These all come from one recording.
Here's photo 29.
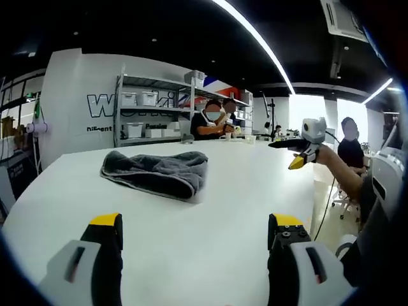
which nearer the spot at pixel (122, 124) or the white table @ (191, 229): The white table @ (191, 229)
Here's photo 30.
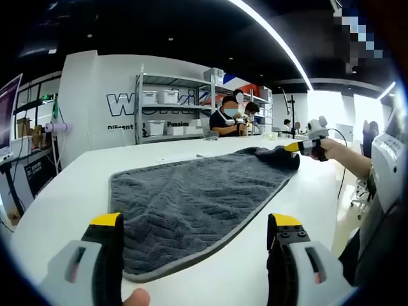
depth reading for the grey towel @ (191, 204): 0.227 m
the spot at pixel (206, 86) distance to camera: 3.253 m
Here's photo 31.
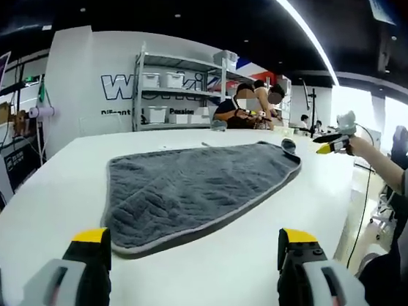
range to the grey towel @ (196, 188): 0.259 m
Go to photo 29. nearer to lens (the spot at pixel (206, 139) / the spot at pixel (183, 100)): The spot at pixel (206, 139)
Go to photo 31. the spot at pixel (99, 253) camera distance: 0.061 m
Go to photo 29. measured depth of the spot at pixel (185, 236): 0.177 m
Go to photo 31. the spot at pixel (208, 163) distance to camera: 0.399 m
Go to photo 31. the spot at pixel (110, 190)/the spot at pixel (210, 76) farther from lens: The spot at pixel (210, 76)
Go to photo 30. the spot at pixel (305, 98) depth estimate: 4.415 m
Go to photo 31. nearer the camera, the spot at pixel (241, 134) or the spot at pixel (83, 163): The spot at pixel (83, 163)
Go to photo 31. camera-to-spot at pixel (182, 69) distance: 3.147 m
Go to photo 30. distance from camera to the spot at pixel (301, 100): 4.640 m
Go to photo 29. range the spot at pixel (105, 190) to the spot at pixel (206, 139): 1.558 m
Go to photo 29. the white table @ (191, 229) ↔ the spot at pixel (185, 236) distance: 0.019 m
